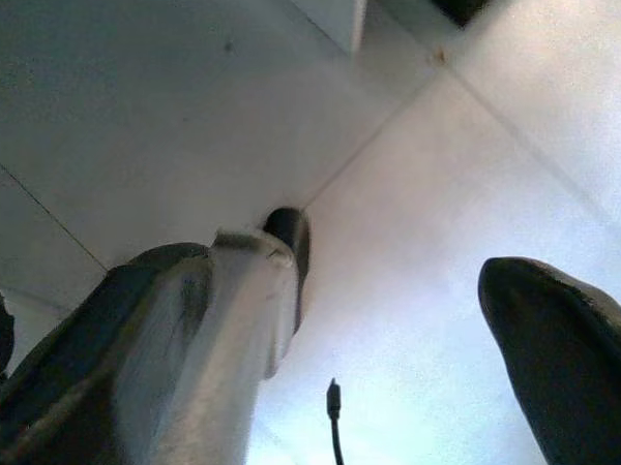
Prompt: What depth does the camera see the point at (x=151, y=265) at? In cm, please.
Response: approx. 7.8 centimeters

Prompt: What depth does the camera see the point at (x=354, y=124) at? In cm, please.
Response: approx. 60.8 centimeters

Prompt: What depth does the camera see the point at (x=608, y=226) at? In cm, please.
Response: approx. 61.0 centimeters

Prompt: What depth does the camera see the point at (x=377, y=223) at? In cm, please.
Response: approx. 61.7 centimeters

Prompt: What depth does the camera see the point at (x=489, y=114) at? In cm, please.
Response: approx. 60.6 centimeters

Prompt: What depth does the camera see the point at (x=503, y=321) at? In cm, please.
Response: approx. 9.4 centimeters

